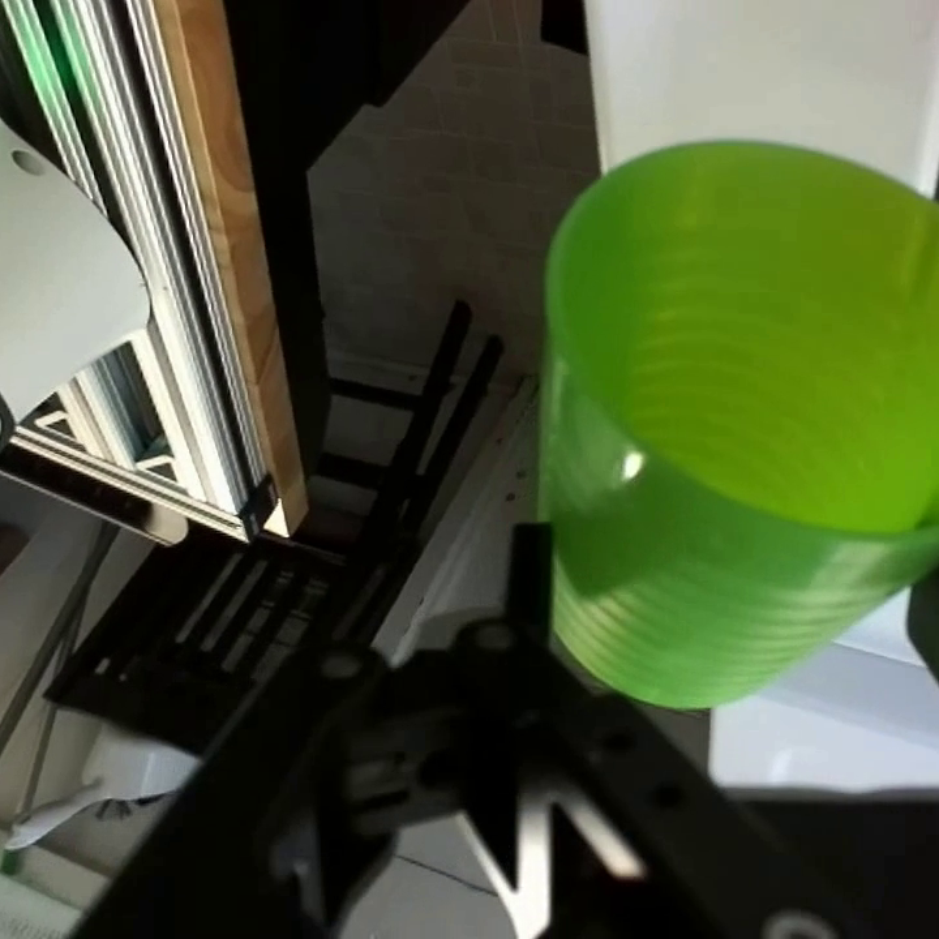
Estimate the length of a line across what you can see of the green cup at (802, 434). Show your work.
Real size ≈ 8.3 cm
Opposite edges: (798, 660), (808, 150)
Size in pixels = √((808 − 798)² + (660 − 150)²) = 510 px
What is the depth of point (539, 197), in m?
1.52
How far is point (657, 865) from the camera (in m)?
0.08
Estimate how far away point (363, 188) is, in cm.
163.9
